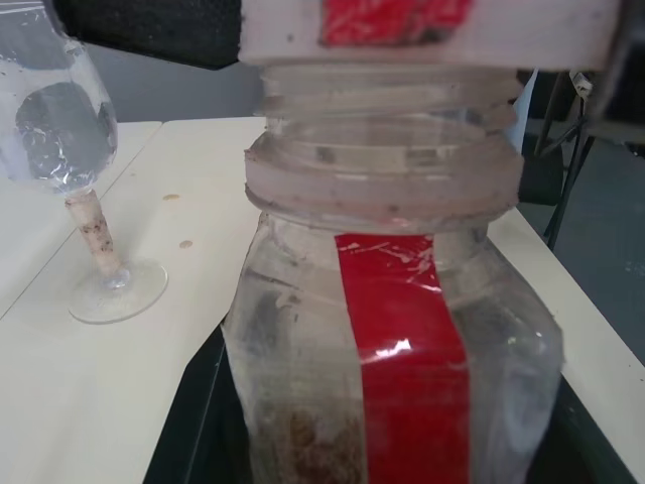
Camera distance of the spot at (491, 208)? (in millimetres) Tell me briefly.
Answer: It's roughly 62 millimetres from the lens.
Camera distance of the spot at (19, 45)? (in millimetres) Tell me briefly.
Answer: It's roughly 175 millimetres from the lens.
Camera distance of the spot at (189, 204)? (in millimetres) Tell me briefly.
Answer: It's roughly 383 millimetres from the lens.
Camera distance of the spot at (569, 296)? (in millimetres) Tell me briefly.
Answer: It's roughly 278 millimetres from the lens.
Camera distance of the spot at (229, 418)? (in millimetres) Tell me briefly.
Answer: It's roughly 63 millimetres from the lens.
